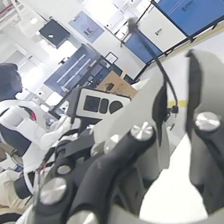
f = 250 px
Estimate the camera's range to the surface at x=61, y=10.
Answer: I'd estimate 5.26 meters.
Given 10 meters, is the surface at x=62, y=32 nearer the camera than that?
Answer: yes
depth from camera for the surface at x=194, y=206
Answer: 0.42 meters.
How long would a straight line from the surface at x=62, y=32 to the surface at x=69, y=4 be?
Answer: The distance is about 0.66 meters.
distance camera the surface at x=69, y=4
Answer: I'd say 5.25 meters.
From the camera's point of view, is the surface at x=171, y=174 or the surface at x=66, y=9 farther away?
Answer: That's the surface at x=66, y=9.
